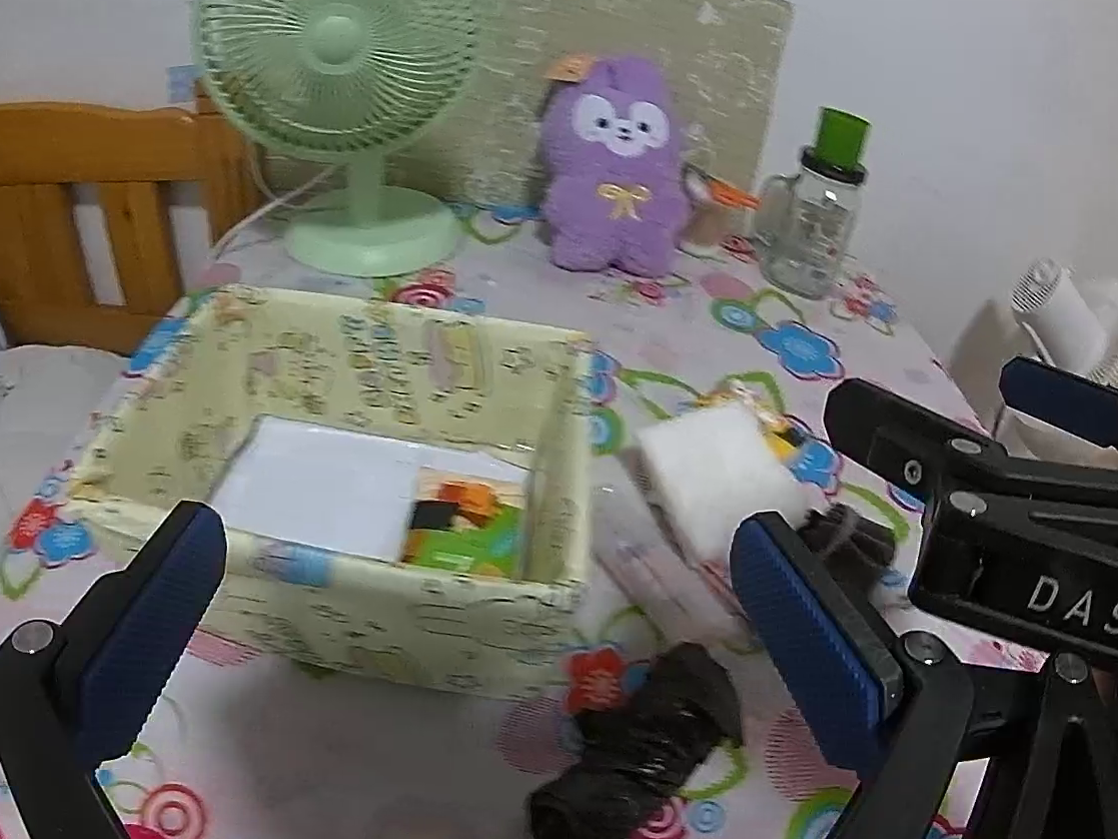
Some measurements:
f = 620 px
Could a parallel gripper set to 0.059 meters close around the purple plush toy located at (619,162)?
no
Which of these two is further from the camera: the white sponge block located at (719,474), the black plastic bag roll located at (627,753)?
the white sponge block
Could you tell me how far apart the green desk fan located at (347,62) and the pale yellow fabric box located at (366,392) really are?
~0.214 meters
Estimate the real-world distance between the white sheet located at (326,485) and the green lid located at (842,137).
~0.490 meters
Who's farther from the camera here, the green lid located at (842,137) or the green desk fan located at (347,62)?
the green lid
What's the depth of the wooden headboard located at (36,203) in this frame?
~0.634 meters
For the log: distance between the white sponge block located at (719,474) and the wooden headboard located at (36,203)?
~0.798 meters
